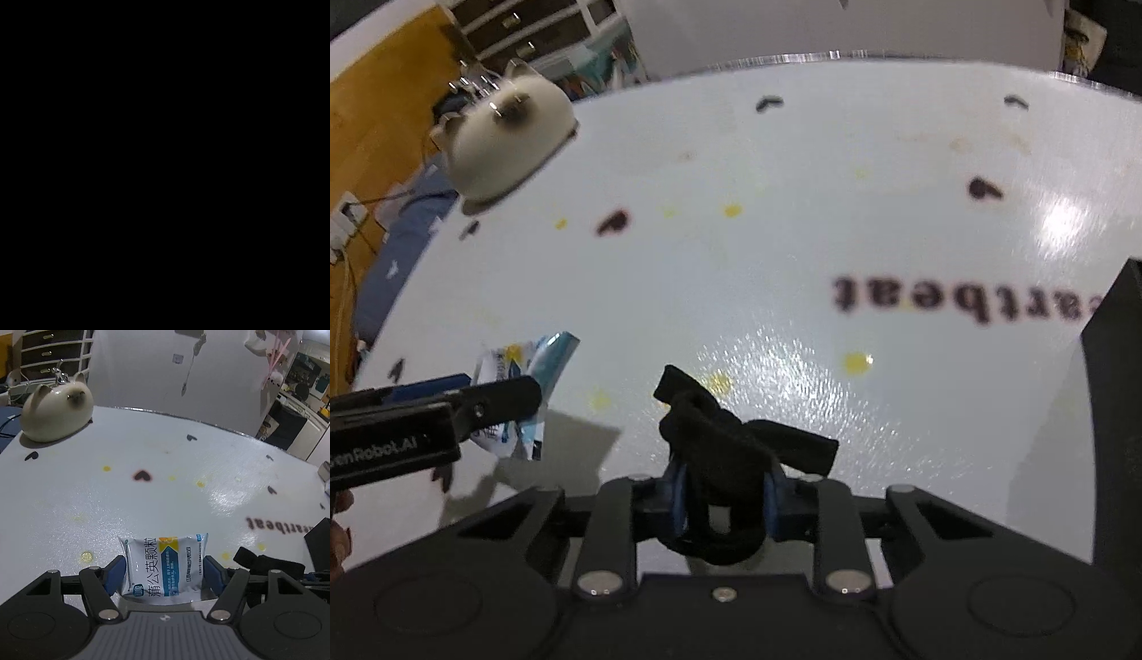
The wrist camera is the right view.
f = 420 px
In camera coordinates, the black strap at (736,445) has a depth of 11.4 cm.
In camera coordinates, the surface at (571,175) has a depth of 40.4 cm.
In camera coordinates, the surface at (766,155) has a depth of 33.5 cm.
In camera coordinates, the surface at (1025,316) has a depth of 20.6 cm.
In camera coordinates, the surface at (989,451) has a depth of 17.6 cm.
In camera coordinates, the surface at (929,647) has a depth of 3.7 cm.
